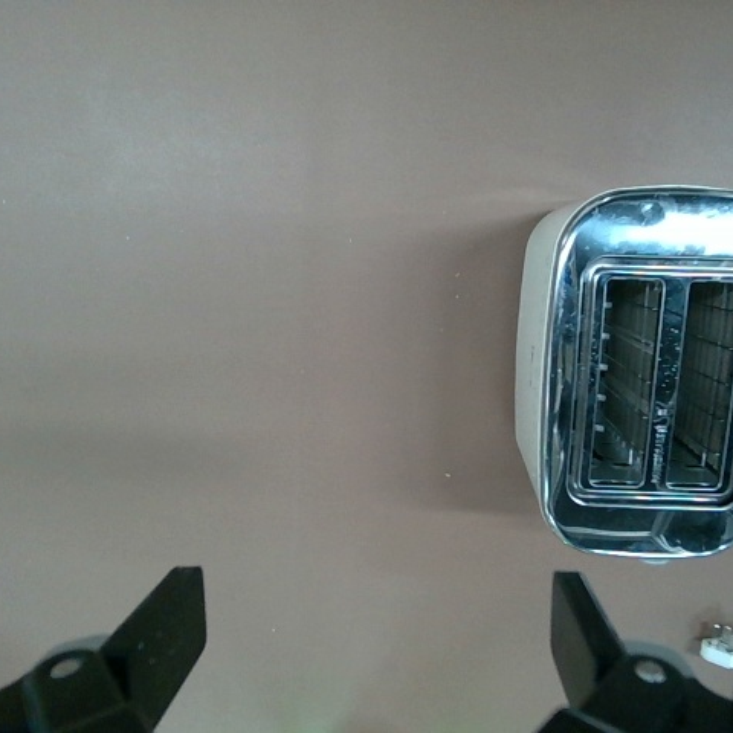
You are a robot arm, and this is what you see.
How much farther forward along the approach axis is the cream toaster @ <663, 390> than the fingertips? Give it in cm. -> About 21.9cm
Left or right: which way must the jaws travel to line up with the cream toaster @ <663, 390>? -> Right
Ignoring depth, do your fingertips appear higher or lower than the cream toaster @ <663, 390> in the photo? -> Lower
